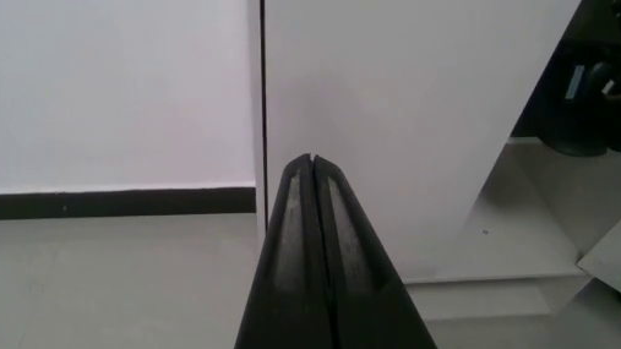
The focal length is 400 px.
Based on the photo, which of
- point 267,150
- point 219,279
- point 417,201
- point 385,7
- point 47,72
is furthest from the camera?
point 219,279

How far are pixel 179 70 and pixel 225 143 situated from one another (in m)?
0.14

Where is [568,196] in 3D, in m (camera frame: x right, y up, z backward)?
(0.386, -0.034, -0.624)

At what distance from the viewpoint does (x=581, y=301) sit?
70.7cm

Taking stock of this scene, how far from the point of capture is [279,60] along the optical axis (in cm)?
30.0

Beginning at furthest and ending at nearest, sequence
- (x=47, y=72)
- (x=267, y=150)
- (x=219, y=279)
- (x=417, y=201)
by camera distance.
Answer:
(x=219, y=279) > (x=47, y=72) > (x=417, y=201) > (x=267, y=150)

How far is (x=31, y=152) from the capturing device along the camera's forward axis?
2.004 ft

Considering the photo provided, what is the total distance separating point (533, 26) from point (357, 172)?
0.18 metres

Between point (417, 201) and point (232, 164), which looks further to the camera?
point (232, 164)

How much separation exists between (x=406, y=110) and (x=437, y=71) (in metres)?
0.04

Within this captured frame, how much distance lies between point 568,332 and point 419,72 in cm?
59.4

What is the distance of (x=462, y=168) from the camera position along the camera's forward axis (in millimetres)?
407

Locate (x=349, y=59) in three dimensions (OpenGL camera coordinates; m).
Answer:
(0.029, 0.087, -0.309)

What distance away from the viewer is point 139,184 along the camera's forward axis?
26.57 inches

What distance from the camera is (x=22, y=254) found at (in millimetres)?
650

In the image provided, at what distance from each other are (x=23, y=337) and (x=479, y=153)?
0.69m

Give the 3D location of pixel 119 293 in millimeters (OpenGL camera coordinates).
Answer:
(-316, -196, -625)

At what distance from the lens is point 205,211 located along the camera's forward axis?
0.72 meters

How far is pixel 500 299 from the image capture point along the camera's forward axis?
690 mm

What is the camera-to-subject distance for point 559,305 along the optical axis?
26.89 inches

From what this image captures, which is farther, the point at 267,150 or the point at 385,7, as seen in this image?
the point at 267,150

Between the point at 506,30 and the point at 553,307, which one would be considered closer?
the point at 506,30

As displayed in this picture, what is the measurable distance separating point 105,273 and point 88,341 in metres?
0.11
